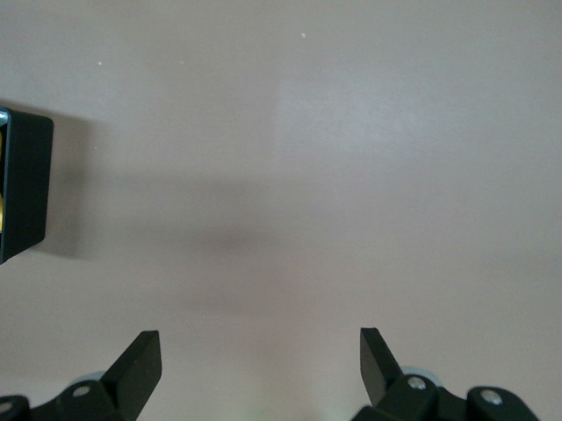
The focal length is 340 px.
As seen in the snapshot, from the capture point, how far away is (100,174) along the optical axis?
0.581 m

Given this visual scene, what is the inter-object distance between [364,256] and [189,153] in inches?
13.75

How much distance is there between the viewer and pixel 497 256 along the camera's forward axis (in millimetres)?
586

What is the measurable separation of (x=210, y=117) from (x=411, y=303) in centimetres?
47.8

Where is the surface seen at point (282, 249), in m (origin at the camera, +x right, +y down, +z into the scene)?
(-0.002, 0.066, 0.597)

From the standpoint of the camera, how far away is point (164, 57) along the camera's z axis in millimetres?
540

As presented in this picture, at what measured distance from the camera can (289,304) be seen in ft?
2.023

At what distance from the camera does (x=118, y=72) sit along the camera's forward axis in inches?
21.53

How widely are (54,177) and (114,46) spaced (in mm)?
245

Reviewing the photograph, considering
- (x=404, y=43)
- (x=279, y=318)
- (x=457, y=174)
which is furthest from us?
(x=279, y=318)

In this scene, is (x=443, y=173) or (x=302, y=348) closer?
(x=443, y=173)

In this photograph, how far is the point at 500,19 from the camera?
0.515m

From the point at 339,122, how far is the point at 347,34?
0.134 m

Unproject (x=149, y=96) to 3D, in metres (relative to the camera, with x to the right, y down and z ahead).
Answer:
(-0.218, -0.188, 0.553)

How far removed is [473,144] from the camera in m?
0.551

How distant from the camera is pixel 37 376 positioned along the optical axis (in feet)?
2.177

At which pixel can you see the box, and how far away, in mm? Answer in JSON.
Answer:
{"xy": [25, 189], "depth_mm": 525}

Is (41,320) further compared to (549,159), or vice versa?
(41,320)
